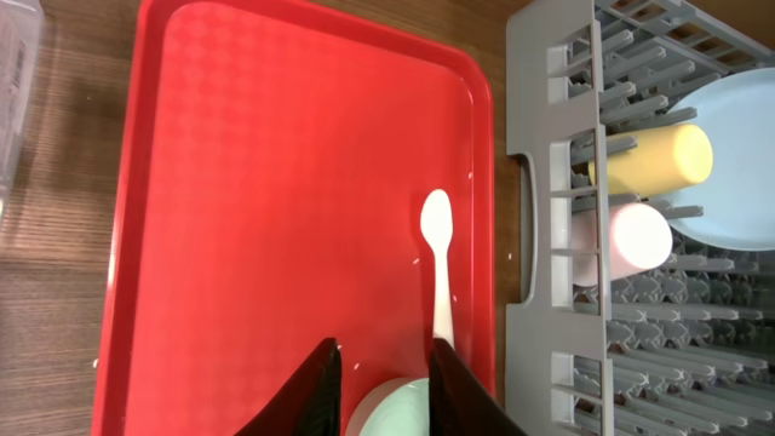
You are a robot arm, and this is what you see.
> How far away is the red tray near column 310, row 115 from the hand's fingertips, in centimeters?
approx 26.1 cm
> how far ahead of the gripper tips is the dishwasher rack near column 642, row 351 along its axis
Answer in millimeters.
Still 249 mm.
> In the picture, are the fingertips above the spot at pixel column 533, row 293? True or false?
False.
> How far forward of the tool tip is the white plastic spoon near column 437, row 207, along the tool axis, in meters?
Roughly 0.248 m ahead of the tips.
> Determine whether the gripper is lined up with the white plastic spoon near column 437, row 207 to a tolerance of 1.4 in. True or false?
False
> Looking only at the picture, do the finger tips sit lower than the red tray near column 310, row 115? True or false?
True.
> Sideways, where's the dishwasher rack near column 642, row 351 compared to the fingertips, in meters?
From here, 0.279 m right.
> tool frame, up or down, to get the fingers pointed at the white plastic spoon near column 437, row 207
The gripper should go down.
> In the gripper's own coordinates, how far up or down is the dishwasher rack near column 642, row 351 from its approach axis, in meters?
Move the gripper 0.246 m down.
